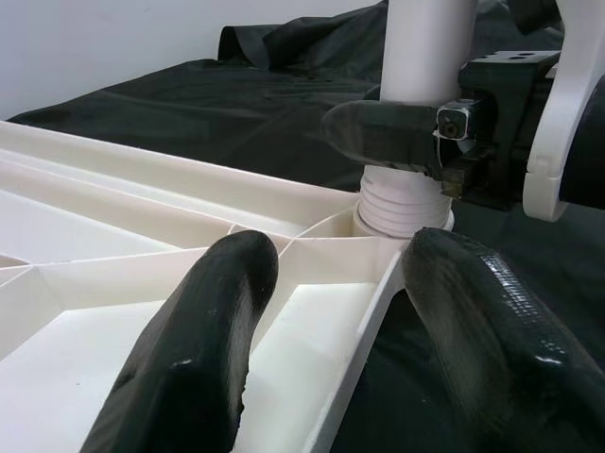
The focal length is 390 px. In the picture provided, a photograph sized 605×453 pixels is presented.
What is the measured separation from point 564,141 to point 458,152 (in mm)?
35

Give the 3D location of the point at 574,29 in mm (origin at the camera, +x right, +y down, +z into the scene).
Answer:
(84, -62, 119)

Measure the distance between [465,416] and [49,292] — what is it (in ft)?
0.59

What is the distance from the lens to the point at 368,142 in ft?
0.58

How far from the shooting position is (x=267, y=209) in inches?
9.62

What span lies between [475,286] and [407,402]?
0.11 meters

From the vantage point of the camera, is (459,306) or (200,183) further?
(200,183)

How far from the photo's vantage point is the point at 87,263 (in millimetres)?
172

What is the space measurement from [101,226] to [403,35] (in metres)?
0.21

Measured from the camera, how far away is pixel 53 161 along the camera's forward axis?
315 millimetres

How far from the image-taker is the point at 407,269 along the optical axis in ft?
0.33

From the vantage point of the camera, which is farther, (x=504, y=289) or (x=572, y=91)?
(x=572, y=91)

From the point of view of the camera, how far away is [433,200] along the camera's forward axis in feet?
0.62

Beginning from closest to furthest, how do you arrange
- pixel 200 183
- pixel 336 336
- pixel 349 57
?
pixel 336 336
pixel 200 183
pixel 349 57

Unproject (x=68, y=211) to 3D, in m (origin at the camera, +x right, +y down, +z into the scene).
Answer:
(-0.162, -0.010, 0.261)

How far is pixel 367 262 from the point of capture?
0.657 feet

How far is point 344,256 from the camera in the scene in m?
0.20

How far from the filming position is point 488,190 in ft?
0.50

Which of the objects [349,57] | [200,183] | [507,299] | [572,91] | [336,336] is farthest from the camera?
[349,57]

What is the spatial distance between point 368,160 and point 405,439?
0.12m

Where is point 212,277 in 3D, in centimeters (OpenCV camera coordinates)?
(-1.7, 0.9, 7.1)

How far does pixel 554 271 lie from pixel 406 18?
0.533ft

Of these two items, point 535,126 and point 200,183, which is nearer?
point 535,126
